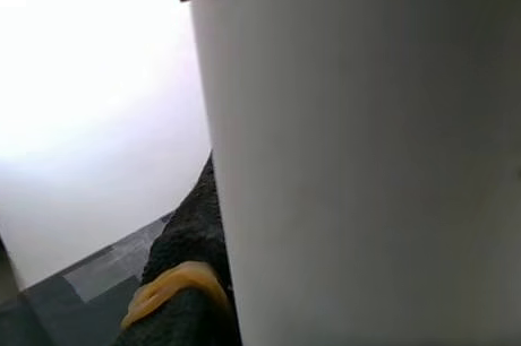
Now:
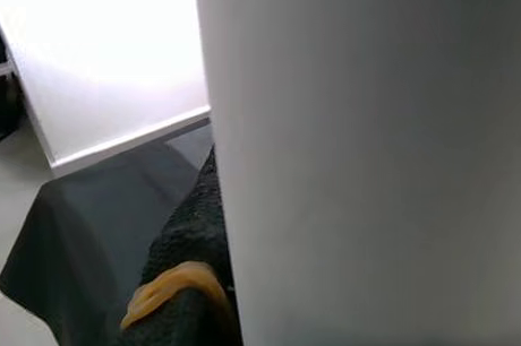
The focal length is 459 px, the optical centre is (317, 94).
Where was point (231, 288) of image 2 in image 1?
on the gripper
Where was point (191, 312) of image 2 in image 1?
on the gripper
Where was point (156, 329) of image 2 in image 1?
on the gripper
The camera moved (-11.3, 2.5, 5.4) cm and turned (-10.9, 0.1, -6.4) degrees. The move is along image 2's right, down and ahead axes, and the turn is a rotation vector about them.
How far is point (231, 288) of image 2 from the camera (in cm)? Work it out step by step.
Same point in image 1: it moves with the camera, so can't triangulate
Depth ≈ 6.8 cm
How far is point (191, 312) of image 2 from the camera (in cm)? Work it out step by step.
Same point in image 1: it moves with the camera, so can't triangulate
Depth ≈ 6.5 cm
